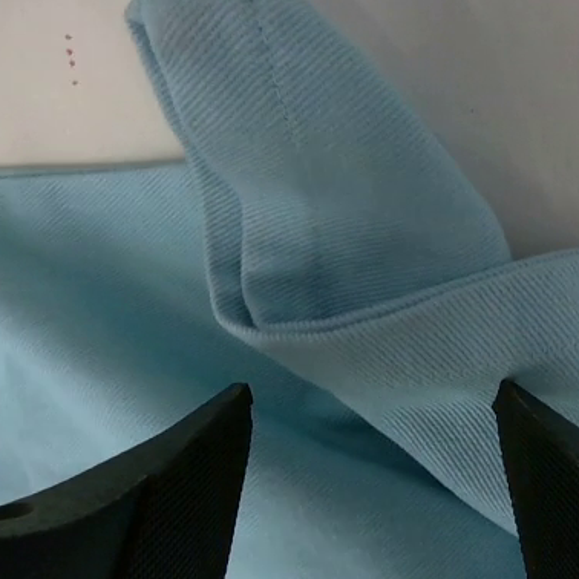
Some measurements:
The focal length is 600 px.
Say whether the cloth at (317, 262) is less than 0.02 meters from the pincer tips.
No
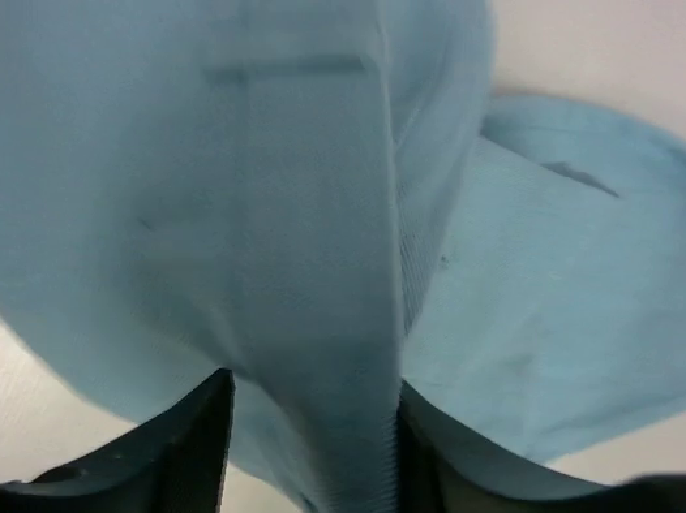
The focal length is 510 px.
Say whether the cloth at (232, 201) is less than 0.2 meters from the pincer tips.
Yes
